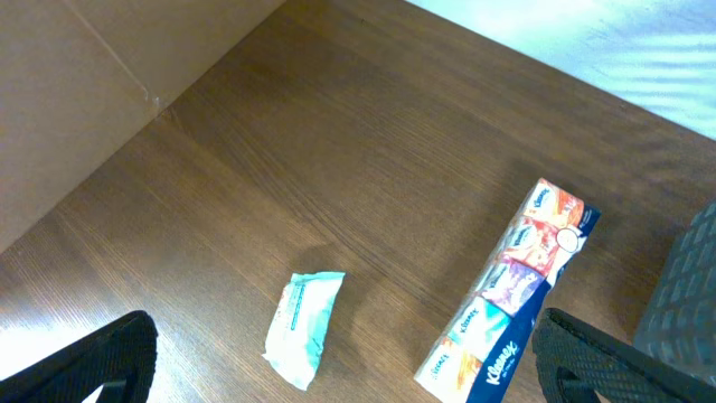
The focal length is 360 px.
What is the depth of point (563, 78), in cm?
54.4
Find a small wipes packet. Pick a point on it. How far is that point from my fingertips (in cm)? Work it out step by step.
Where the fingertips would meet: pixel (354, 331), depth ≈ 9.5 cm
Small wipes packet: pixel (299, 324), depth ≈ 38.7 cm
Ahead = object depth - fingertip depth = 38.7 - 9.5 = 29.2 cm
Right of the fingertips ≈ -6.2 cm
Down from the fingertips ≈ 9.6 cm
Total distance = √(ahead² + right² + down²) = √(29.2² + (-6.2)² + 9.6²) = 31.4 cm
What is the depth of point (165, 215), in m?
0.501
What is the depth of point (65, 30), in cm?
41.5
